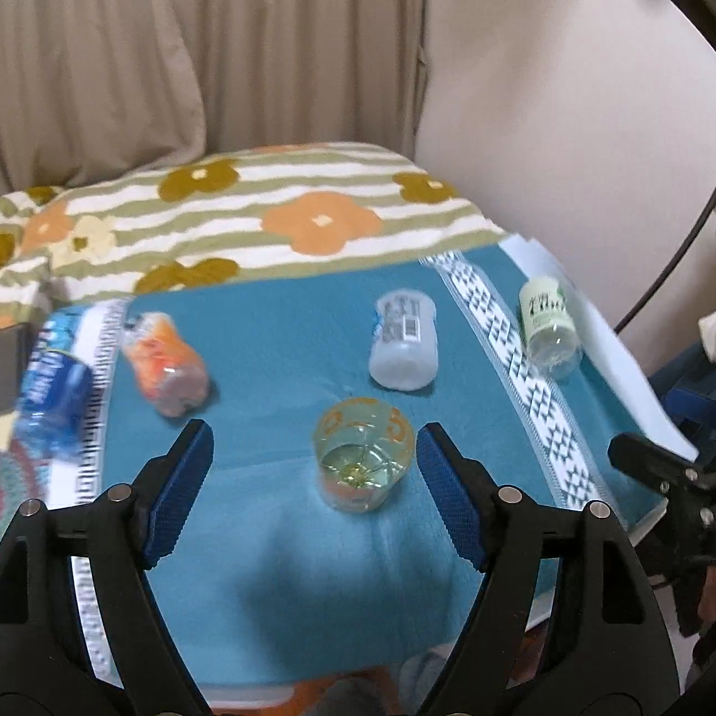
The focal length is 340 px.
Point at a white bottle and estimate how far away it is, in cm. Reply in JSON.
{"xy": [405, 342], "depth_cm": 26.2}
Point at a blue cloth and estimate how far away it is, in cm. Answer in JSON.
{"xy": [297, 562], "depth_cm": 20.5}
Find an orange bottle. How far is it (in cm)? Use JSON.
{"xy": [168, 364], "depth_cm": 24.5}
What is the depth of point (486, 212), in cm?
101.7
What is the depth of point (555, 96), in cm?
56.9
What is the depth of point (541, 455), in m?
0.254
